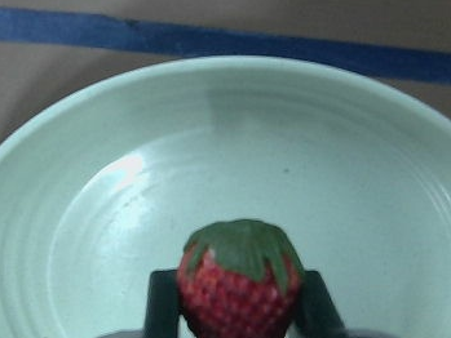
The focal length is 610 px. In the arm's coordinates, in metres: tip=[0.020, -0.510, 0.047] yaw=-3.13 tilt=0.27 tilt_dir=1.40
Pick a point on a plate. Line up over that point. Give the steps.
Plate: at (418, 231)
Going straight down, the gripper lands at: (237, 305)
Error right in the image ≈ 0.058 m
Error up in the image ≈ -0.004 m
Image right, in the arm's axes = (cos(yaw), sin(yaw)) = (cos(-3.13), sin(-3.13)) = (-1.000, -0.012)
Image up, in the arm's axes = (-sin(yaw), cos(yaw)) = (0.012, -1.000)
Move = error right · image right + error up · image up = 0.058 · (-1.000, -0.012) + (-0.004) · (0.012, -1.000) = (-0.058, 0.003) m
Goal = tip + move = (0.020, -0.510) + (-0.058, 0.003) = (-0.038, -0.507) m
Distance to move = √((-0.058)² + 0.003²) = 0.058 m
Lined up before the move (within 0.02 m)? 0.058 ≥ 0.02, so no
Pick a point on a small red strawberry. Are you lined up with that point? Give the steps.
Small red strawberry: at (239, 276)
Going straight down, the gripper lands at: (237, 305)
Error right in the image ≈ 0.000 m
Error up in the image ≈ 0.020 m
Image right, in the arm's axes = (cos(yaw), sin(yaw)) = (cos(-3.13), sin(-3.13)) = (-1.000, -0.012)
Image up, in the arm's axes = (-sin(yaw), cos(yaw)) = (0.012, -1.000)
Move = error right · image right + error up · image up = 0.000 · (-1.000, -0.012) + 0.020 · (0.012, -1.000) = (0.000, -0.020) m
Goal = tip + move = (0.020, -0.510) + (0.000, -0.020) = (0.020, -0.530) m
Distance to move = √(0.000² + (-0.020)²) = 0.02000 m
Lined up (within 0.02 m)? 0.02000 ≥ 0.02, so no
